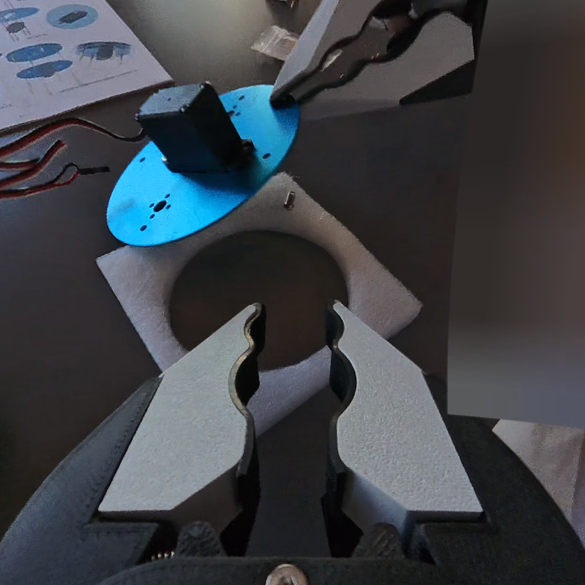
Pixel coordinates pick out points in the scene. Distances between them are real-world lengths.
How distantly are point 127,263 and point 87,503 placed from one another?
146 mm

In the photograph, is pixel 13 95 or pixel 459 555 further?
pixel 13 95

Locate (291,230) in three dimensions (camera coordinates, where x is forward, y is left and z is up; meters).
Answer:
(0.212, 0.000, 0.033)

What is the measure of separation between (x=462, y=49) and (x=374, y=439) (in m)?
0.205

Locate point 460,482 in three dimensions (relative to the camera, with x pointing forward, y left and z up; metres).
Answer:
(0.063, -0.032, -0.036)

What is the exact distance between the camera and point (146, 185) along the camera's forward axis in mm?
197

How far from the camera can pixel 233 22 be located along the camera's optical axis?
0.347 metres

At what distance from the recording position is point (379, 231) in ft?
0.719

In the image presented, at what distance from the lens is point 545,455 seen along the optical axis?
168 millimetres

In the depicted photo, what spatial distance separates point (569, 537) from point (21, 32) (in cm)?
44.3

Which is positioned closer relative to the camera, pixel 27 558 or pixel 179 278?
pixel 27 558

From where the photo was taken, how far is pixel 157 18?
1.129ft

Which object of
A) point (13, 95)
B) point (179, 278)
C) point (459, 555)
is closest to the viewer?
point (459, 555)

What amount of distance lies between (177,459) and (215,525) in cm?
1.5

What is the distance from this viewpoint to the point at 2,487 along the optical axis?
13.5cm

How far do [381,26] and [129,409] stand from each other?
39.3 centimetres

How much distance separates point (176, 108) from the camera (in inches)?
6.52

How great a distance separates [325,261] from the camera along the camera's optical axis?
0.668 ft

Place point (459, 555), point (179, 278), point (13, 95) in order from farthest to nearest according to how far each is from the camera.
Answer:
1. point (13, 95)
2. point (179, 278)
3. point (459, 555)

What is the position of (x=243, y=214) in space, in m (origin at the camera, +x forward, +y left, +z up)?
(0.213, 0.028, 0.042)

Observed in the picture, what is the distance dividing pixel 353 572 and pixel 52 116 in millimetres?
316

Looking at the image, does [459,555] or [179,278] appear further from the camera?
[179,278]

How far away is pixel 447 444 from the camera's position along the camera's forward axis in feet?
0.234
